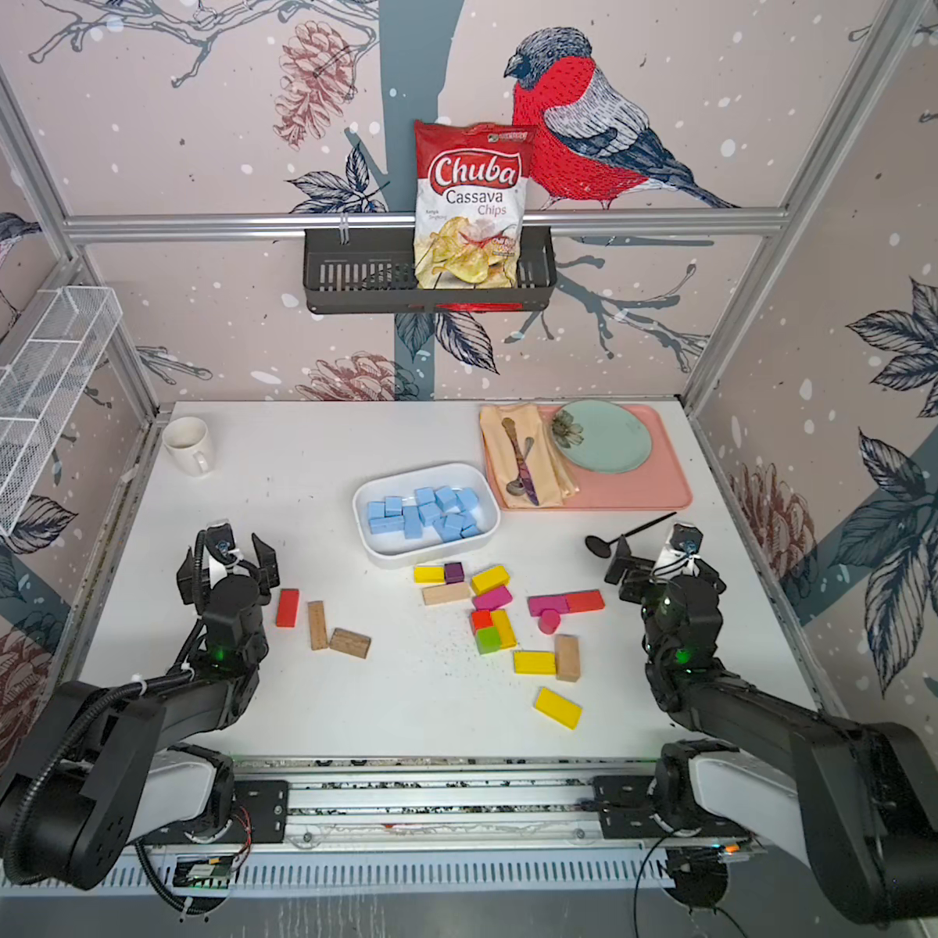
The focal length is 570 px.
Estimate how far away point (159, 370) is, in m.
1.200
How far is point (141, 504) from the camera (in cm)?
107.4
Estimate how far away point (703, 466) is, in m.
1.118
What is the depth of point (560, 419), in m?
1.179
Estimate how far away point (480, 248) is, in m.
0.877
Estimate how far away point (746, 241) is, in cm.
98.8
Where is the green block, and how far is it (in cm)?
(488, 638), 88.6 cm
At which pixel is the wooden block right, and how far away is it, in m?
(567, 646), 0.868 m
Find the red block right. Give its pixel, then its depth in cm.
(586, 600), 92.2 cm
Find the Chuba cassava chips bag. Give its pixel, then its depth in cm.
(469, 216), 86.4 cm
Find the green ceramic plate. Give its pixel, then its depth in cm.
(603, 437), 115.0 cm
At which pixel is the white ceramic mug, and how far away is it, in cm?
(184, 437), 107.5 cm
